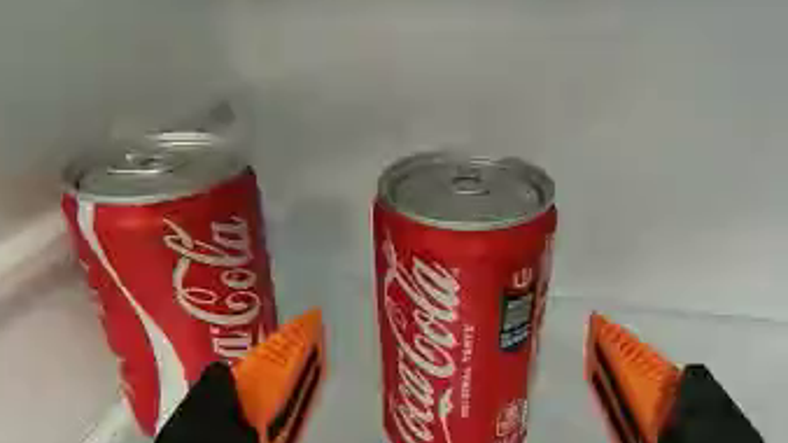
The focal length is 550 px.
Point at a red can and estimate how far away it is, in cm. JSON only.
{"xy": [462, 224], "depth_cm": 15.6}
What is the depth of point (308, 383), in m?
0.170
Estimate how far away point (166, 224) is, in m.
0.163
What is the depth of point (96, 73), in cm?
19.6
